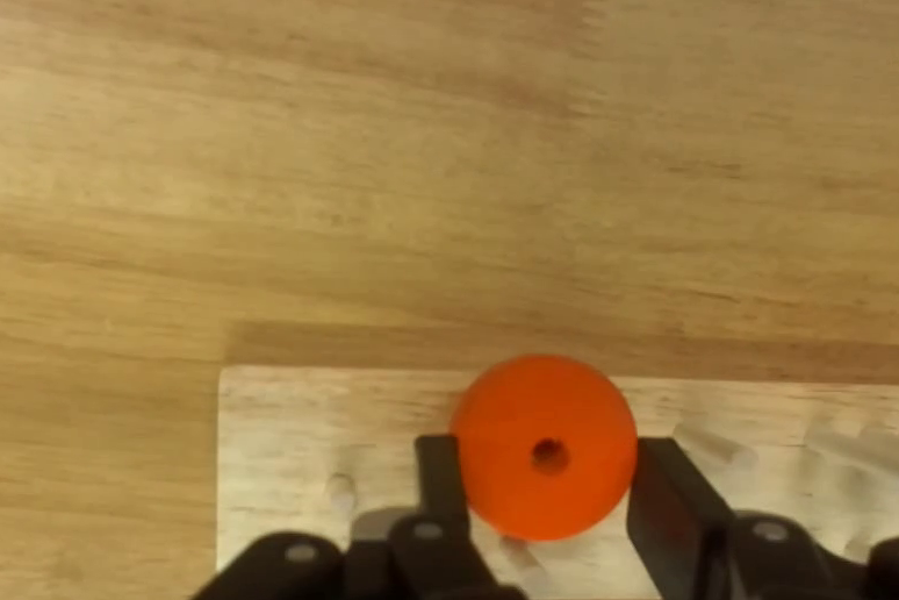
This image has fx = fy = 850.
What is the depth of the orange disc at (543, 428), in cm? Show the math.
Actual size: about 3.6 cm
Edge pixels: (527, 356), (568, 536)
Size in pixels = sqrt((568 - 527)^2 + (536 - 356)^2) = 185 px
Distance from the camera = focal length * actual size / size in pixels = 850 * 3.6 / 185 = 16.5 cm
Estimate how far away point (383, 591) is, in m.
0.119
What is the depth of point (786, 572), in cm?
11.4
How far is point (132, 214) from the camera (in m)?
0.186
